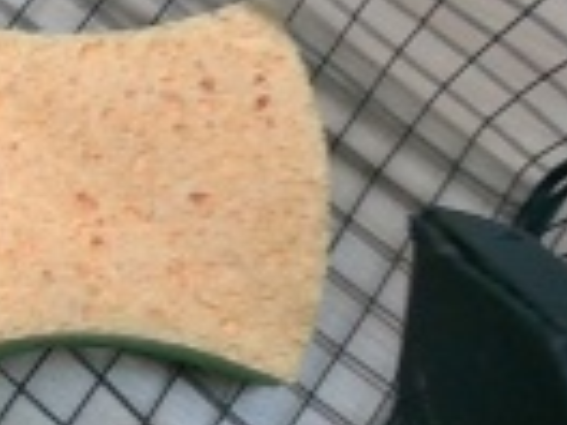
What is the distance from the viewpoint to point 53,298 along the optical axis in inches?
6.62

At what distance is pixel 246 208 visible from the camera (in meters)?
0.18

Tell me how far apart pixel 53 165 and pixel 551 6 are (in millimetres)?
134

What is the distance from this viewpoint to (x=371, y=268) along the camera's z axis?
214 millimetres

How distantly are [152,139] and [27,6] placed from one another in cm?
5.6

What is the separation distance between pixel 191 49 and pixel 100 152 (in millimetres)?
28

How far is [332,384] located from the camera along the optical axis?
206mm

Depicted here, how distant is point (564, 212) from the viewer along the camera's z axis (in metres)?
0.23

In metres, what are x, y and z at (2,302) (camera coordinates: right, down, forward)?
(-0.052, 0.017, 0.166)

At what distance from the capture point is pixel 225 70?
7.34 inches

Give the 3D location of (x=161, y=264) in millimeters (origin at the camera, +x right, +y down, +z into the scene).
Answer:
(-23, 10, 174)

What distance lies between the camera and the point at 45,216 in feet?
0.56

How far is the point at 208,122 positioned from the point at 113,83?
0.066ft

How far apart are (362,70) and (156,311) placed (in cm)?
8.5

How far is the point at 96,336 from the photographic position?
17.2 cm

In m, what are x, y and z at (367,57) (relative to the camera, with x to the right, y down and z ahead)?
(0.018, -0.036, 0.227)

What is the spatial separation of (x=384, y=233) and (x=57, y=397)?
0.08 metres

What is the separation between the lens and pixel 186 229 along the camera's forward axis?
17.7 cm
